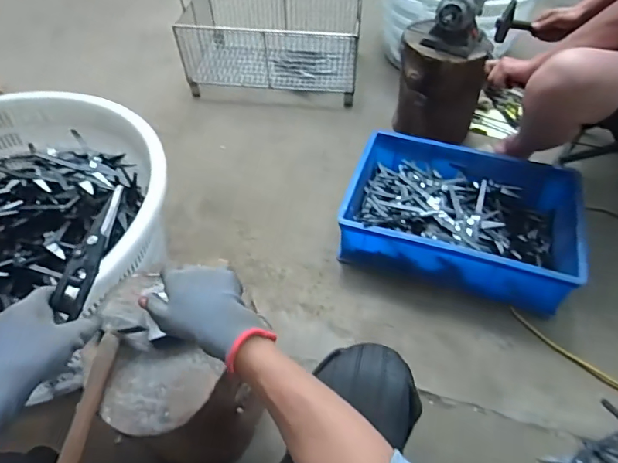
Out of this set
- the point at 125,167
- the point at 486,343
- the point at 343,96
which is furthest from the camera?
the point at 343,96

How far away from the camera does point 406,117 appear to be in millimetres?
1327

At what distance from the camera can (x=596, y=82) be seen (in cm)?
76.3

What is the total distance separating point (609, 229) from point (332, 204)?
0.719 m

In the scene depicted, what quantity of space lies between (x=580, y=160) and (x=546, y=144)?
1.068ft

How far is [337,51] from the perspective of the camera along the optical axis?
4.660 feet

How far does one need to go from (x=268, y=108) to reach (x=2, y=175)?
31.70 inches

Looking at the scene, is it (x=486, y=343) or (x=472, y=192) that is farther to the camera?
(x=472, y=192)

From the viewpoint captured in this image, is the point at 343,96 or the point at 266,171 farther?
the point at 343,96

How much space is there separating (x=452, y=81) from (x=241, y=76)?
0.729 meters

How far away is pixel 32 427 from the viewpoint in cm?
90.4

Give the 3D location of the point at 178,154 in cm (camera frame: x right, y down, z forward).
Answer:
(-40.7, -24.0, 139.6)

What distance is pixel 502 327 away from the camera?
3.060 feet

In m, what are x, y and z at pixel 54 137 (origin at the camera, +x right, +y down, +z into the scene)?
(-0.592, -0.219, 1.052)

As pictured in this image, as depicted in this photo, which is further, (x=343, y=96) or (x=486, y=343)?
(x=343, y=96)

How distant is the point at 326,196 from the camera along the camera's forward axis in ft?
3.825

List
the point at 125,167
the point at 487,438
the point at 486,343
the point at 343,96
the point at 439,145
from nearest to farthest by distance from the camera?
the point at 487,438 < the point at 486,343 < the point at 125,167 < the point at 439,145 < the point at 343,96

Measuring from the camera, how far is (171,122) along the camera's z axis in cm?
148.8

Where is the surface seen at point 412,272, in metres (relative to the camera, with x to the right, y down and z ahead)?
(0.231, 0.091, 0.982)

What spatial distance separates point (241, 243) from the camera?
1143 millimetres

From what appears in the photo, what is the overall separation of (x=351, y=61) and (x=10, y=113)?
0.947 metres

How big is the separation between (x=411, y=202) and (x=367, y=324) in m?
0.313

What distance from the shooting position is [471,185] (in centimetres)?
110.2
